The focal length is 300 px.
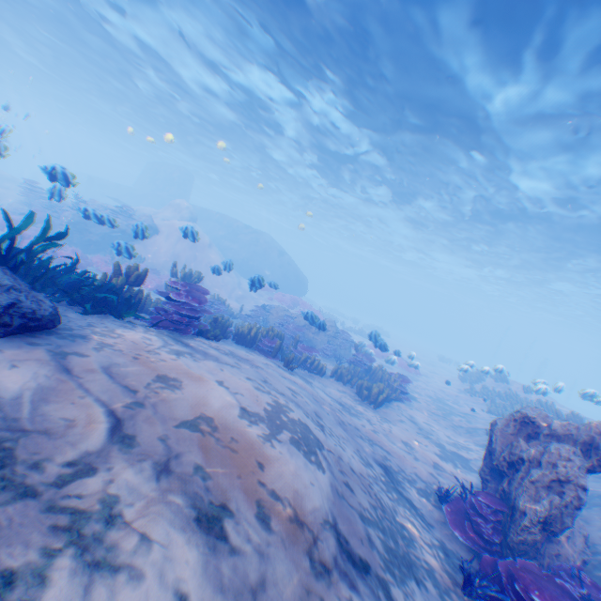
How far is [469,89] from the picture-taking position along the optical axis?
1189cm

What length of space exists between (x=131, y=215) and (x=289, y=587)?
24880 millimetres

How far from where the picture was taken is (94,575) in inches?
61.6

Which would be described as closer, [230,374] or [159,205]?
[230,374]

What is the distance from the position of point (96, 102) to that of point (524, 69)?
130 feet

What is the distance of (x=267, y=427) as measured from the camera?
150 inches

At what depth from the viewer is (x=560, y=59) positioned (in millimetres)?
9422

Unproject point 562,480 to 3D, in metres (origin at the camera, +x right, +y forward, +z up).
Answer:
(4.33, 4.97, -2.98)

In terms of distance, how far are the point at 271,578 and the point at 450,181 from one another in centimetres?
2235

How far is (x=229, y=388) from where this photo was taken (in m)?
4.23

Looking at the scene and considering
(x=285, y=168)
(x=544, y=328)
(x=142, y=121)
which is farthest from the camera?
(x=544, y=328)

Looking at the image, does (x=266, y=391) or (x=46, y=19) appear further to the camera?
(x=46, y=19)

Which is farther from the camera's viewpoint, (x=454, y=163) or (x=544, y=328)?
(x=544, y=328)

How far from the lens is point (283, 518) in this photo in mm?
2566

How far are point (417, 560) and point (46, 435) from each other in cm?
472

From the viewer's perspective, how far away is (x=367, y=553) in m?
3.14

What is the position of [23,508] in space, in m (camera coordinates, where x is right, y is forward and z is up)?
(-1.59, 1.72, -1.19)

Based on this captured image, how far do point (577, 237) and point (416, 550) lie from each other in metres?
24.6

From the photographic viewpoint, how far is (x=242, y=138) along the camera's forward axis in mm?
26250

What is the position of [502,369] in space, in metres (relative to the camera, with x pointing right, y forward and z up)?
(9.70, 14.40, -3.31)

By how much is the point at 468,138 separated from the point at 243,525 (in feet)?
59.1

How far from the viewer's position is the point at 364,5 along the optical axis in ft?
33.3

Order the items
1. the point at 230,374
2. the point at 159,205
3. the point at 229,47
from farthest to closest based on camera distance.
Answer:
the point at 159,205
the point at 229,47
the point at 230,374
